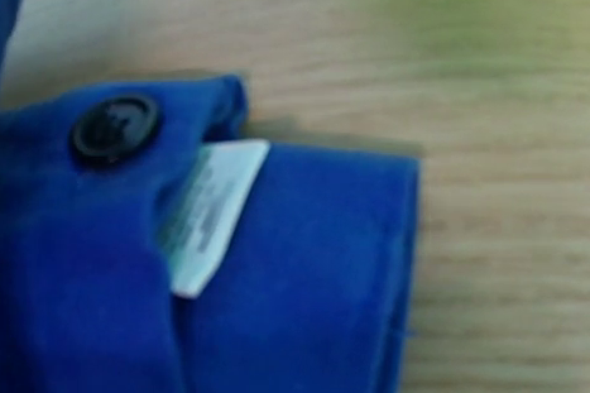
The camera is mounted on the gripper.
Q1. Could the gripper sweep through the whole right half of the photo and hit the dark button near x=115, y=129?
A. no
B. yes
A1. A.

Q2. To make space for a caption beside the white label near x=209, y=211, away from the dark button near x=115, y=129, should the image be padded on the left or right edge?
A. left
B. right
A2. B.

